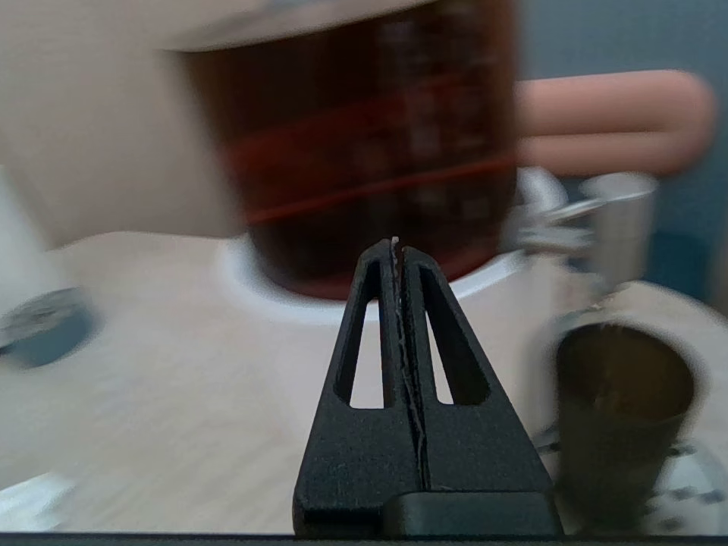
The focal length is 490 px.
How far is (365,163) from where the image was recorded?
24.2cm

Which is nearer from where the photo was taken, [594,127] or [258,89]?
[258,89]

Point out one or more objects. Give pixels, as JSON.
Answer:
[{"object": "cup", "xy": [619, 409]}]

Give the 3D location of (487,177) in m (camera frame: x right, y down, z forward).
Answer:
(0.065, -0.051, 0.267)

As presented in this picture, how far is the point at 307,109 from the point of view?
0.229 metres

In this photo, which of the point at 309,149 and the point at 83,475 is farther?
the point at 83,475

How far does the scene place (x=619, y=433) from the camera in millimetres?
277

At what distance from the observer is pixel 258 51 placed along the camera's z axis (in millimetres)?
218

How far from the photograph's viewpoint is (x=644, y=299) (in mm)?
568

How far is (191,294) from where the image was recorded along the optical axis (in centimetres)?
79.8

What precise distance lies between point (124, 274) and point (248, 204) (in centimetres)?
74.3

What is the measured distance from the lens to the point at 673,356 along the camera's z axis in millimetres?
297

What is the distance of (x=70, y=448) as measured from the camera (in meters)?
0.576

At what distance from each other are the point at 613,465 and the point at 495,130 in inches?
8.10

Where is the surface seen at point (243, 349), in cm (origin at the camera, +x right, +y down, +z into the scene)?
(-16.0, 10.1, 65.4)

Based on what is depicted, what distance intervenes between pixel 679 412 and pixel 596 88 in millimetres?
909

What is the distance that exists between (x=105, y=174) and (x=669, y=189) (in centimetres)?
125.3

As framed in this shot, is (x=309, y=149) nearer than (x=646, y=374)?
Yes
